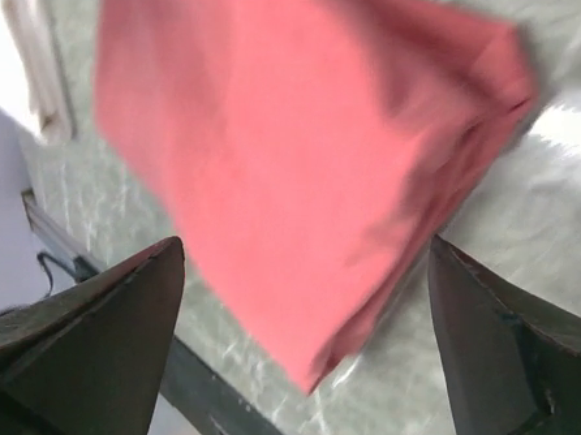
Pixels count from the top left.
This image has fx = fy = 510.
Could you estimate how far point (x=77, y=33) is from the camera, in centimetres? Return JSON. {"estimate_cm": 45.7}
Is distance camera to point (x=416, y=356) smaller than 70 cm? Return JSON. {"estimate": true}
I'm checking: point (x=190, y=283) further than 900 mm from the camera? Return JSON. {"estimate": false}
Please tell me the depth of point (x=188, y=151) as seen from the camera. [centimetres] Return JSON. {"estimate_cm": 30.4}
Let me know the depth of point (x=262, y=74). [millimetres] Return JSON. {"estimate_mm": 236}
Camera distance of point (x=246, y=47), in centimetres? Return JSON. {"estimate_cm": 23.9}
